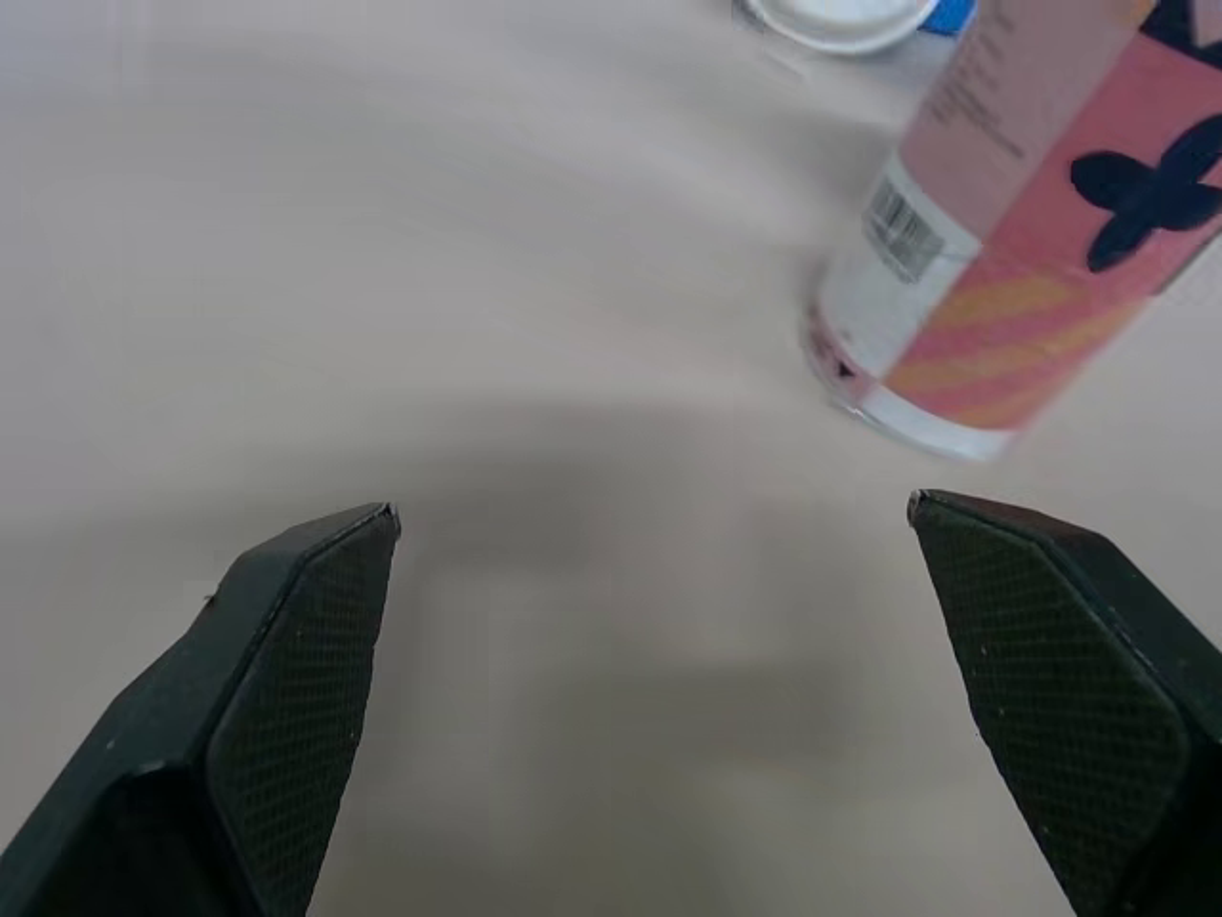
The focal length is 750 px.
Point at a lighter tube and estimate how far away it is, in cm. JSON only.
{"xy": [1011, 230], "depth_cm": 14.0}
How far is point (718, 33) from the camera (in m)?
0.328
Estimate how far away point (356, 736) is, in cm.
8.2
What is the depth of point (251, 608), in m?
0.069
